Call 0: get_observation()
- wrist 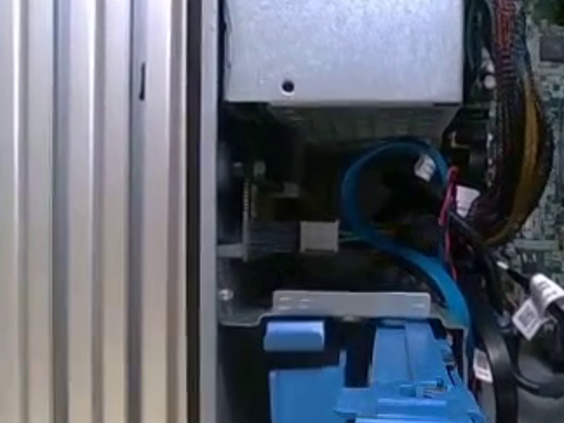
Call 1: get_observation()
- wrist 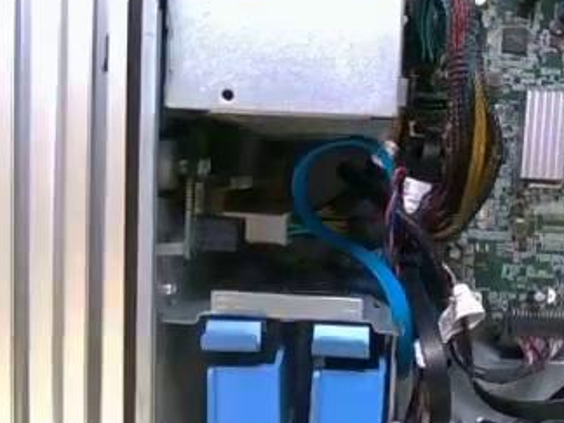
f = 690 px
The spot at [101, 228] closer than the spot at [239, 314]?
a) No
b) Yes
a)
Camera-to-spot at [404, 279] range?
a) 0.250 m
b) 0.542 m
a)
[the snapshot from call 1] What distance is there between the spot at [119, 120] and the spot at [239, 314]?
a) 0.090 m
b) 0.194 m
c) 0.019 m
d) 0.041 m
b)
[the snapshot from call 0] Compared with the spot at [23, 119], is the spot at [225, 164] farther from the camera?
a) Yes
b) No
b)
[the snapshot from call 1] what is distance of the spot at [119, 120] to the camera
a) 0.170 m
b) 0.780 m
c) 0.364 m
c)
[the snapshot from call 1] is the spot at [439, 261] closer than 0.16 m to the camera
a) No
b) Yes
a)
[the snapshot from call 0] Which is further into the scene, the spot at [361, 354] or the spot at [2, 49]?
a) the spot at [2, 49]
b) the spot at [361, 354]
a)
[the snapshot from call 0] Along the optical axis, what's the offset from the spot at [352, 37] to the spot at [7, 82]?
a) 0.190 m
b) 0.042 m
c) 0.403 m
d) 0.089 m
a)
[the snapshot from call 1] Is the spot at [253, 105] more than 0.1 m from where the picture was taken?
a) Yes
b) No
a)
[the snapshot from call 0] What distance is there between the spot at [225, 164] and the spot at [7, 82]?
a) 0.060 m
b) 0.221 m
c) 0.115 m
b)
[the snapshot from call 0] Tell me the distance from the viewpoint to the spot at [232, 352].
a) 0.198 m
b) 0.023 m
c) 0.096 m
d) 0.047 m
a)
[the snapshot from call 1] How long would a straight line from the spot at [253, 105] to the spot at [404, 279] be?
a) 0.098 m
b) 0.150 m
a)
